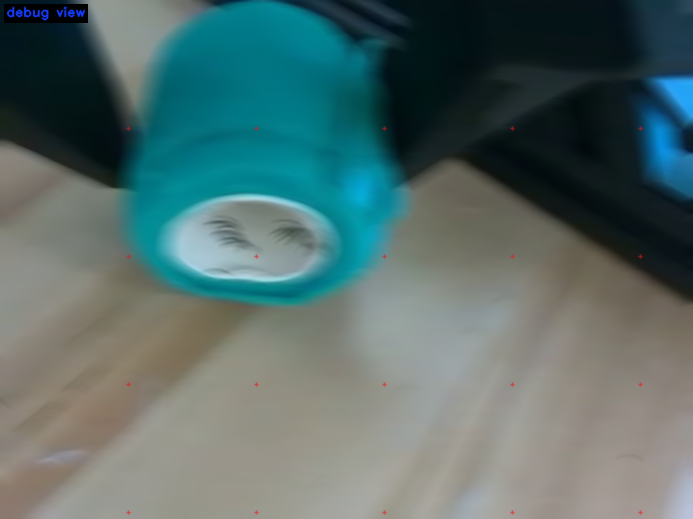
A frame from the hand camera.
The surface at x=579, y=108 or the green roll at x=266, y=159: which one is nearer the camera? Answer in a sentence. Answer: The green roll at x=266, y=159 is closest.
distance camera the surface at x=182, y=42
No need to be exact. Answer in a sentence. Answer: I'd estimate 89 millimeters.
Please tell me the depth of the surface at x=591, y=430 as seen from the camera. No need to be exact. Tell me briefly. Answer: Roughly 106 millimeters.
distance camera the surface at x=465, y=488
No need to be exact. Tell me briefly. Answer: 93 millimeters, roughly.
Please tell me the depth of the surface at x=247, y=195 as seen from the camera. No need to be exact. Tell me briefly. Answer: Roughly 76 millimeters.
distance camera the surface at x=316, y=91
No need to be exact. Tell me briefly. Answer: Around 82 millimeters.
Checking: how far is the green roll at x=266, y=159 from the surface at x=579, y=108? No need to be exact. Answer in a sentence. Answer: I'd say 93 millimeters.
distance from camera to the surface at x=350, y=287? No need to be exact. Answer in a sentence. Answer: The camera is 114 millimeters from the surface at x=350, y=287.
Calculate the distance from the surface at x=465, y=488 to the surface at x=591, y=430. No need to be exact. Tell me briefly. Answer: Roughly 33 millimeters.
